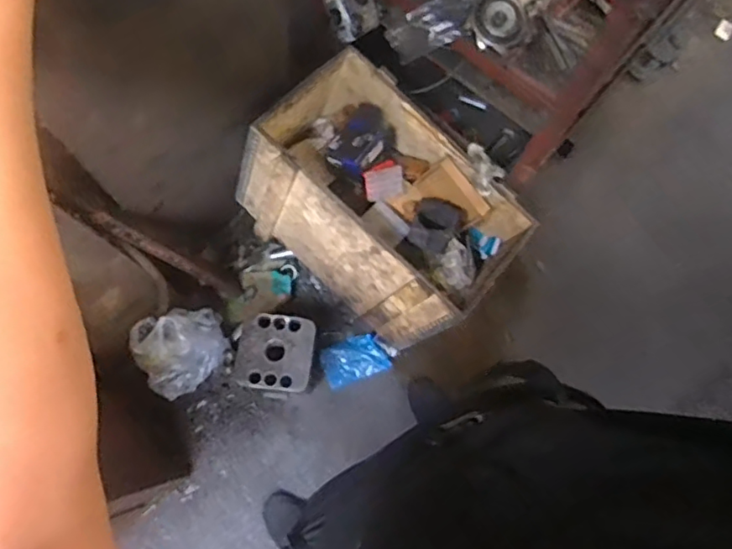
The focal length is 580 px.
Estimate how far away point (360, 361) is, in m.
1.44
